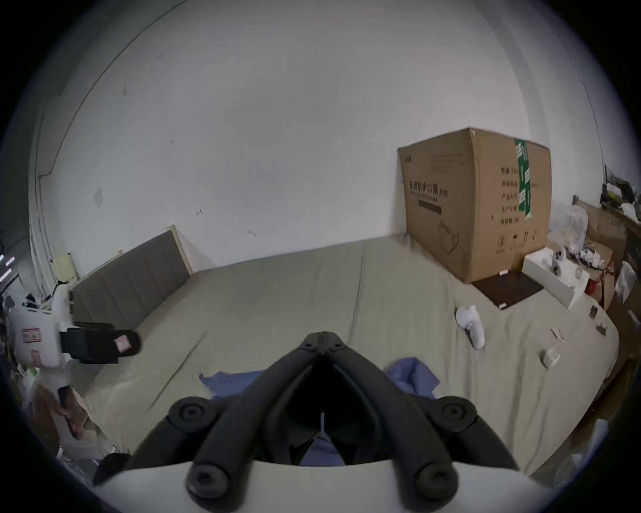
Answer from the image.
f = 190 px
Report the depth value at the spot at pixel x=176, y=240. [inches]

It's 42.7 inches away.

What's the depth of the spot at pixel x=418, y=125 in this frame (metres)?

About 0.815 metres.

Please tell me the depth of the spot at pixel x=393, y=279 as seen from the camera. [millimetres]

That's 650 millimetres.

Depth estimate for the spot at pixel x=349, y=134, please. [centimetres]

It's 86.9 centimetres away.

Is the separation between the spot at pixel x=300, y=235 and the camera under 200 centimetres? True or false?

True

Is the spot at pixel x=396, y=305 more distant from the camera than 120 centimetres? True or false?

False

